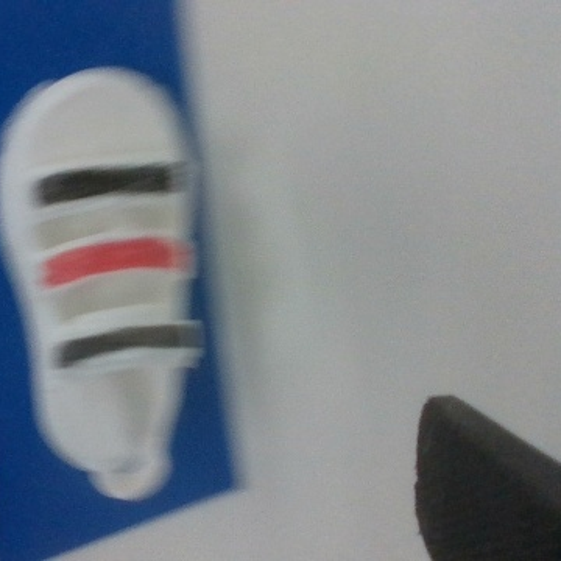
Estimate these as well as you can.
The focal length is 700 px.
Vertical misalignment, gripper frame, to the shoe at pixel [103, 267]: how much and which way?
Up by 0.005 metres
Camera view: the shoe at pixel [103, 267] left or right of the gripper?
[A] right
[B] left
B
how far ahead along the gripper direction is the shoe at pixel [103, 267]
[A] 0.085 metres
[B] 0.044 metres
A
